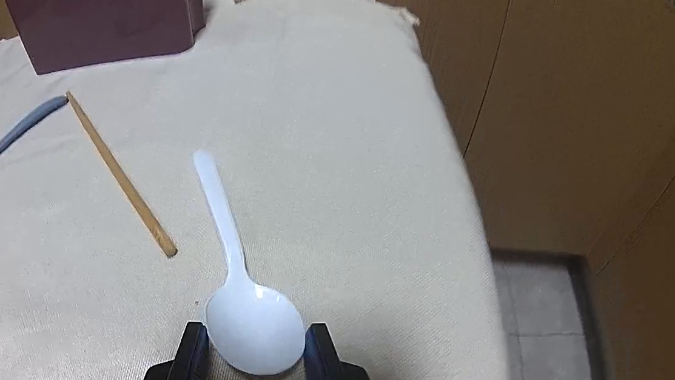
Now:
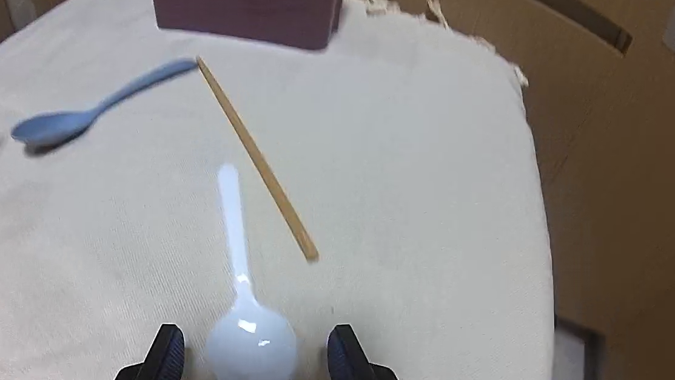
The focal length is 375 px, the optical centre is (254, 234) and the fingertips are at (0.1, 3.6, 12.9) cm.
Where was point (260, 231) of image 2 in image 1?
[121, 241]
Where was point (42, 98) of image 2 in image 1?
out of view
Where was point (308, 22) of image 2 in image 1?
[170, 27]
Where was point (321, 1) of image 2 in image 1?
[176, 2]
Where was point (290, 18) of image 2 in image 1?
[154, 28]
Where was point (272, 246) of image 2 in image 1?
[133, 253]
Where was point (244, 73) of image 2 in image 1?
[113, 94]
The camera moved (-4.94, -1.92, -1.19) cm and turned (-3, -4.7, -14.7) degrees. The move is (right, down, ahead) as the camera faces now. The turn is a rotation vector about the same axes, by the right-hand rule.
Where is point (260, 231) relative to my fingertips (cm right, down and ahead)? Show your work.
In image 1: (121, 241)
Lens distortion: small
Corrected for the turn = (121, 241) rotated by (3, 4.7, 14.7) degrees = (159, 192)
Shift in x = 159 - 260 = -101 px
Pixels from centre = 159 - 254 = -95 px
Depth = (focal length · move right - pixels from centre · move ahead) / shift = (375 · (-4.94) - (-95) · (-1.19)) / (-101) = (-1852.5 - 113.05) / (-101) = -1965.55 / (-101) = 19.5 cm
Right of the camera = (x - centre x) · depth / focal length = (260 - 254) · 19.5 / 375 = 0.3 cm
Down from the camera = (y - centre y) · depth / focal length = (231 - 234) · 19.5 / 375 = -0.2 cm
Offset = (right, down, depth) - fingertips = (0.3, -0.2, 19.5) - (0.1, 3.6, 12.9) = (0.2, -3.8, 6.6) cm
If I closed now, would that point be between the fingertips? no
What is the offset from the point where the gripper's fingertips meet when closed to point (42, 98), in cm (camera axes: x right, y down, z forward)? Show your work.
In image 1: out of view, so can't triangulate
Depth by eye ≈ 26.2 cm
Right of the camera ≈ -17.8 cm
Down from the camera ≈ -11.5 cm
Offset = (right, down, depth) - fingertips = (-17.8, -11.5, 26.2) - (0.1, 3.6, 12.9) = (-17.9, -15.1, 13.3) cm
If I closed now, would that point be between the fingertips? no
